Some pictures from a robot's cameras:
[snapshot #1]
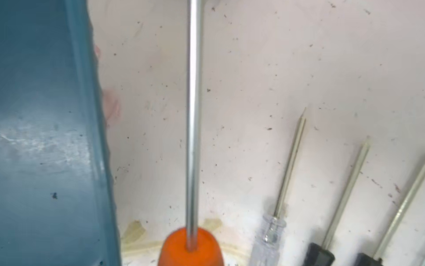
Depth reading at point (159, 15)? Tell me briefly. Depth: 23.0 cm.
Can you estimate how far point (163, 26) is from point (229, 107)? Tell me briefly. Around 8.0 cm, point to point.
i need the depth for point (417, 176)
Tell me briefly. That's 19.8 cm.
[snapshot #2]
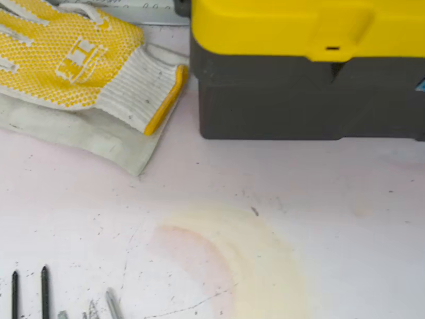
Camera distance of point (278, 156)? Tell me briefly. It's roughly 33.8 cm from the lens.
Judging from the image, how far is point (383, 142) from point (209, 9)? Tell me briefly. Estimated: 23.9 cm.
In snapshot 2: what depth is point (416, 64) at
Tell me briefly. It's about 23.2 cm away.
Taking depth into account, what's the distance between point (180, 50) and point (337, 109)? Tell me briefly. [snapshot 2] Around 16.9 cm.
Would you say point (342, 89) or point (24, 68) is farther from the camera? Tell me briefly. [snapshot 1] Point (342, 89) is further.
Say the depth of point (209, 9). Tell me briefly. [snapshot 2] Depth: 19.0 cm.
